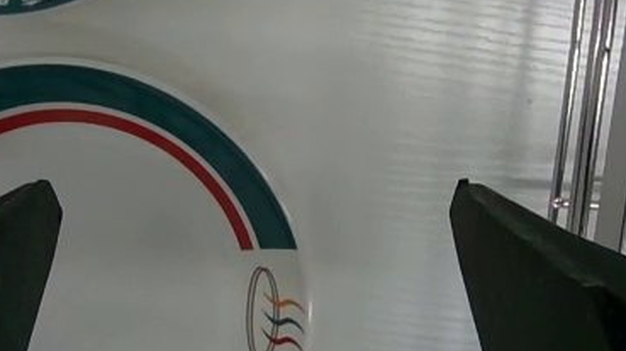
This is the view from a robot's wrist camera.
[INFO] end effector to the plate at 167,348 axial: 23 millimetres.
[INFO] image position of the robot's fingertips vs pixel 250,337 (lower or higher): Higher.
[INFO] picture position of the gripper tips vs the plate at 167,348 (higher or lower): Higher.
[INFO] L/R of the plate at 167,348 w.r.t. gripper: Left.
